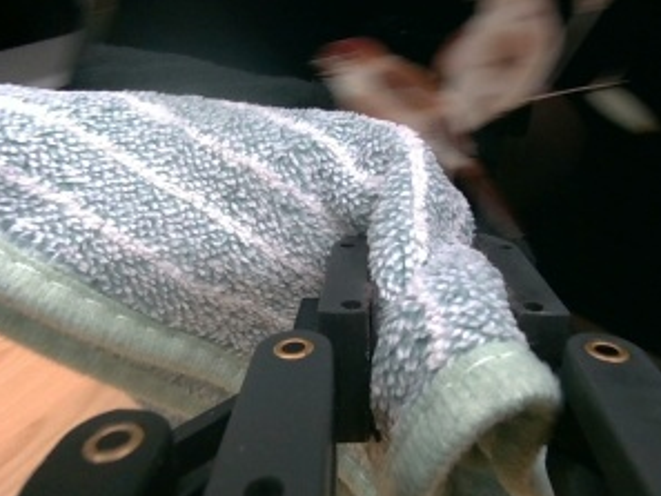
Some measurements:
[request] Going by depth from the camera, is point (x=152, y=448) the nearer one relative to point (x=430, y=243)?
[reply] yes
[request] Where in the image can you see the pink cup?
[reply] I can't tell, because I don't see any pink cup.
